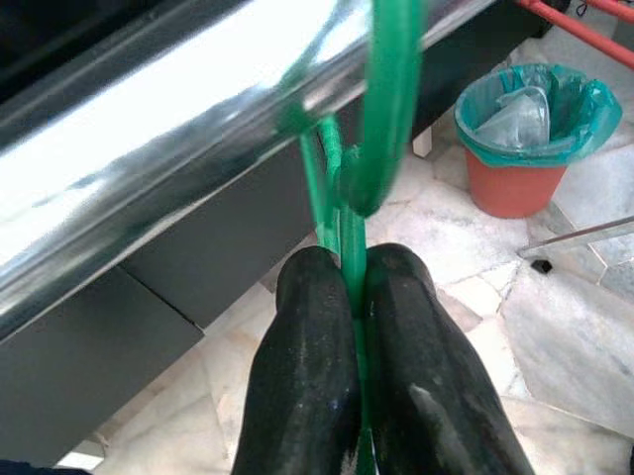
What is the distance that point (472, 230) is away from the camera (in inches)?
38.87

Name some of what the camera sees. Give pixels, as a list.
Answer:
- green hanger (349, 168)

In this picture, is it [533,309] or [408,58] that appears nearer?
[408,58]

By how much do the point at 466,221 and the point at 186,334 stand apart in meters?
0.699

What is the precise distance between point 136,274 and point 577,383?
2.634 feet

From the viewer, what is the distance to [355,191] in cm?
7.0

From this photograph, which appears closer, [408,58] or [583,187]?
[408,58]

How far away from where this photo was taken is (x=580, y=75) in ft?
2.684

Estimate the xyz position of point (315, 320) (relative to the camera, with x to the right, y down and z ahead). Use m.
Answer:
(-0.001, 0.013, 0.066)

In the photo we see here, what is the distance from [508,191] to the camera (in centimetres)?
88.0

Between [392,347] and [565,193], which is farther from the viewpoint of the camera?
[565,193]

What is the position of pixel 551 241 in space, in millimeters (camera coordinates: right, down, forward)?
(491, 7, 860)

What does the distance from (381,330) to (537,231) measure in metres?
1.009

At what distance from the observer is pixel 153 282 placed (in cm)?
63.8

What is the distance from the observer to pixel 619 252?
34.23 inches

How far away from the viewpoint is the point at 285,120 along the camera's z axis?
0.352 feet

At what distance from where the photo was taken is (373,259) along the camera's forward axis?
0.083m

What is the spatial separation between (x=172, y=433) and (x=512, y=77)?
3.594ft
